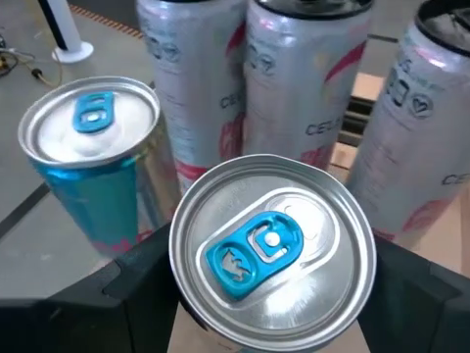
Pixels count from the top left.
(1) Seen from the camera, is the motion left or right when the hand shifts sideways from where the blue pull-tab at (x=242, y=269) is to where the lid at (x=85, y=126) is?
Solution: left
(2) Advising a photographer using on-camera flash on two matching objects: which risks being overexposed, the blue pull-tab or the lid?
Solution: the blue pull-tab
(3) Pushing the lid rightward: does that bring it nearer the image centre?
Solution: yes
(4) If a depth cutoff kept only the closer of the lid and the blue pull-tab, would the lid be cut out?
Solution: yes
